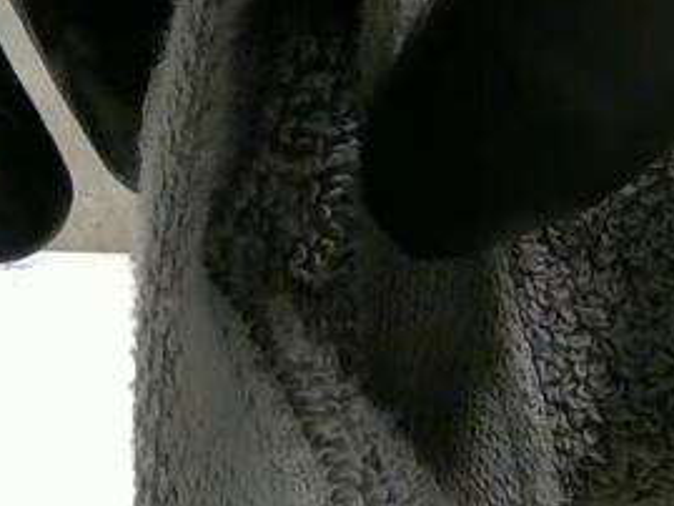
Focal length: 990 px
Q1. Is it the surface at <41, 479> or the surface at <83, 387> that's closer to the camera?
A1. surface at <41, 479>

Q2. how far between the surface at <23, 46> and the surface at <83, 387>
Answer in cm.
A2. 25.6

Q3. Based on this photo, what's the distance between the surface at <41, 479> and the surface at <53, 397>? Answer in cm.
A3. 7.1

Q4. What depth does the camera see the surface at <23, 46> at? Answer in cm.
A4. 63.0

Q5. distance camera the surface at <53, 397>
Answer in cm.
A5. 48.3

